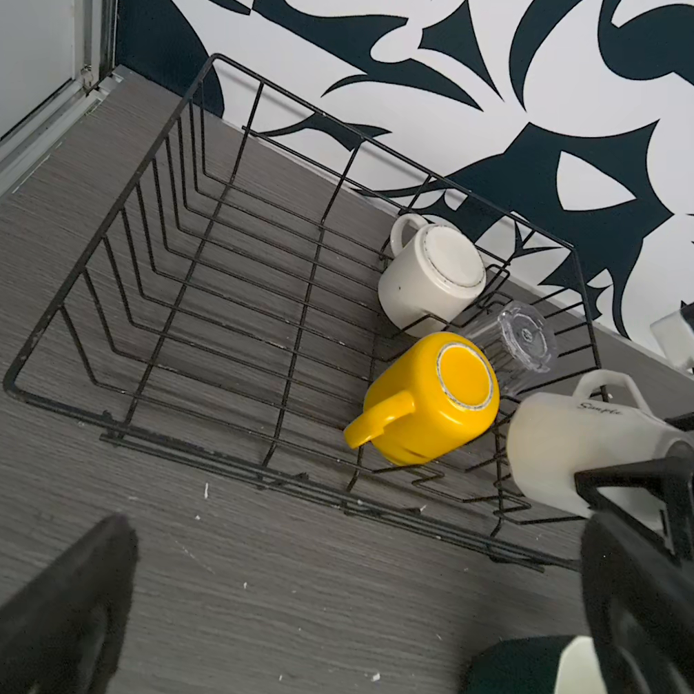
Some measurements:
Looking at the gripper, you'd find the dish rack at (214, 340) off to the left in this shot.
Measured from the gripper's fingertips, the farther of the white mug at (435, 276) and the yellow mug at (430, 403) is the white mug.
